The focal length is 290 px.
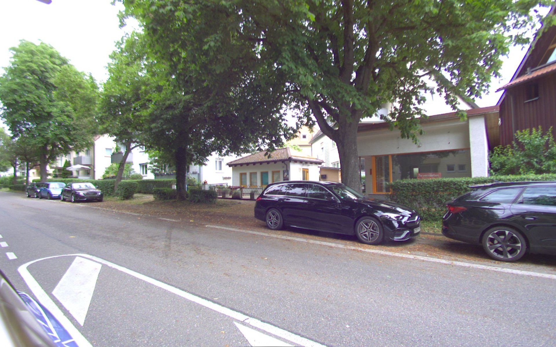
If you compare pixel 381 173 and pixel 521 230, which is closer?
pixel 521 230

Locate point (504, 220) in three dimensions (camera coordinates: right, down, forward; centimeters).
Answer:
(413, 84, 516)

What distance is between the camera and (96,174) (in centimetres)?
4290

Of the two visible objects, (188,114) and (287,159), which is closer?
(188,114)

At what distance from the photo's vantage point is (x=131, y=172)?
35704 millimetres

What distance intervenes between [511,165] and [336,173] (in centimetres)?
1041

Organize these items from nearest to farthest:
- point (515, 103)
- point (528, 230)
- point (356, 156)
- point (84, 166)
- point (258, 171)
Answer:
point (528, 230) → point (356, 156) → point (515, 103) → point (258, 171) → point (84, 166)

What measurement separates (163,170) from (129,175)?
22.2 feet

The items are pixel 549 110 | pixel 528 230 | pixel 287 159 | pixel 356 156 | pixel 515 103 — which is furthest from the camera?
pixel 287 159

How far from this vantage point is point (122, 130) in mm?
13859

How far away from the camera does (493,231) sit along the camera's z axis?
5308 mm

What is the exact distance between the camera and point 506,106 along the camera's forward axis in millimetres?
14140

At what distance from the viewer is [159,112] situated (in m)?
12.0

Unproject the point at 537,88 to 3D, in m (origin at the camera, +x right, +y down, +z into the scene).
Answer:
(12.04, -3.75, 13.20)

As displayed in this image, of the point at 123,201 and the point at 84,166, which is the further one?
the point at 84,166

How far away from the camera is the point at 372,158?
14843mm

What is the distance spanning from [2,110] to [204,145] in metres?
28.9

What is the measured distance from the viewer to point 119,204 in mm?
18646

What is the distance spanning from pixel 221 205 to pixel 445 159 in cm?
1324

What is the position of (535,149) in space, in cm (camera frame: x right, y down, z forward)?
(1082, -93, 1192)

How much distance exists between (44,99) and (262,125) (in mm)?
28126

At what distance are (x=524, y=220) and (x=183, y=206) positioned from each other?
45.9 ft

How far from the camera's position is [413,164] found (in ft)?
59.6
